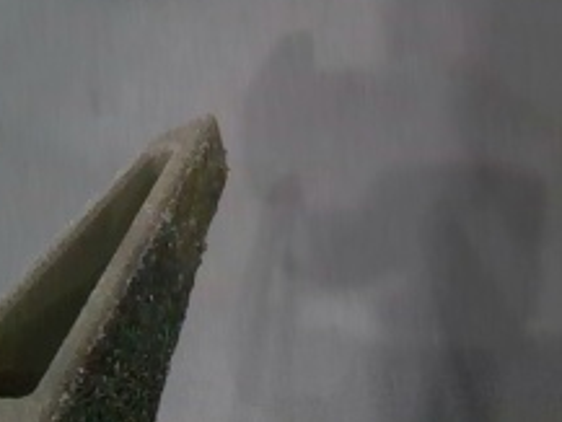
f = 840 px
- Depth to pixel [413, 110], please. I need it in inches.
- 7.8 inches.
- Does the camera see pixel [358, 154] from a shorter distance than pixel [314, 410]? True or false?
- True.
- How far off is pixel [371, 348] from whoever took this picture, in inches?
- 9.0 inches.
